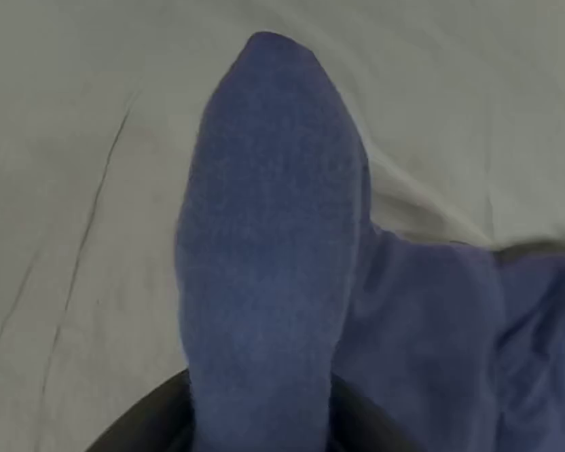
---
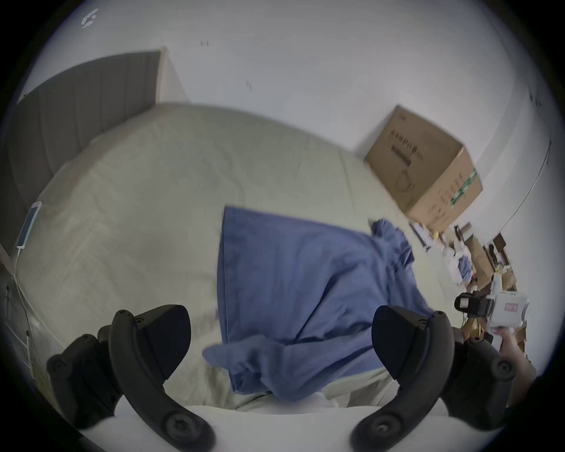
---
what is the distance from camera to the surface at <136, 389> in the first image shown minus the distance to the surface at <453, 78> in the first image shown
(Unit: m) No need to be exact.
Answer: around -0.09 meters
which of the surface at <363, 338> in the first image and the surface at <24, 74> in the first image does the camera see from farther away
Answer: the surface at <24, 74> in the first image
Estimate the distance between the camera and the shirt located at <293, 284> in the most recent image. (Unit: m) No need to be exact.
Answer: around 0.27 meters
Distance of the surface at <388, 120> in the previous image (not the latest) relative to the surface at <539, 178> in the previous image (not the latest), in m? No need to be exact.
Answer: around 0.13 meters
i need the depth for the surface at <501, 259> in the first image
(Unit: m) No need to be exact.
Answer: around 0.23 meters
